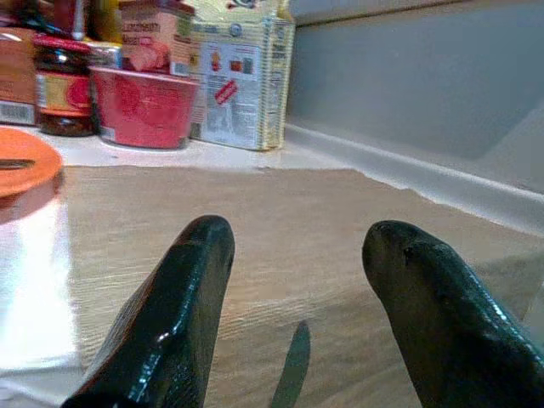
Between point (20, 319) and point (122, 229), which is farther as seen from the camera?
point (122, 229)

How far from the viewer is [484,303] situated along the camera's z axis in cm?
6.1

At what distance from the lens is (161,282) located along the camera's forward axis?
0.065 m

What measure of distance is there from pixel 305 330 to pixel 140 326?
0.105 metres

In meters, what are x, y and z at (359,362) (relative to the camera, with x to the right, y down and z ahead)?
(0.046, 0.086, 0.181)

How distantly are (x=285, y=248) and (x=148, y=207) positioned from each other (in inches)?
3.68

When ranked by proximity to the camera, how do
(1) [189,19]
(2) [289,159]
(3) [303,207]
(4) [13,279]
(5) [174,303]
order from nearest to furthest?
(5) [174,303], (4) [13,279], (3) [303,207], (1) [189,19], (2) [289,159]

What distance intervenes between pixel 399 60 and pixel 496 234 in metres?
0.238

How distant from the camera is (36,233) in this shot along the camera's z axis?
0.165m

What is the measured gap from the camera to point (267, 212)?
244 millimetres

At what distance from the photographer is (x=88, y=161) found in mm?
313

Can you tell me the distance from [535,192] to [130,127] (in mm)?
402

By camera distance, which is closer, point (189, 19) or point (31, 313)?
point (31, 313)

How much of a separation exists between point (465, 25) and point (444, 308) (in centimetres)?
37.0

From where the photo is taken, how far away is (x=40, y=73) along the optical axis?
381mm

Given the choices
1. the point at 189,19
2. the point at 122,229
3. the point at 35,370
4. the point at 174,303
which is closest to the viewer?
the point at 174,303

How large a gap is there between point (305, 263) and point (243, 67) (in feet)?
1.139

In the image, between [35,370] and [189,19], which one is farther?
[189,19]

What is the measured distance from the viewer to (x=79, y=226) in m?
0.179

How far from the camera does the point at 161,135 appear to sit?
39.9cm

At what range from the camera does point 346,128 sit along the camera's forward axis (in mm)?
492

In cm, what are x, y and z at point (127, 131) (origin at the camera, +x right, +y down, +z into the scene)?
(-16.3, -7.8, 38.7)

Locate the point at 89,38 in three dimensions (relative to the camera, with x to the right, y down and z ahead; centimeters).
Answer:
(-24.1, -21.3, 45.0)
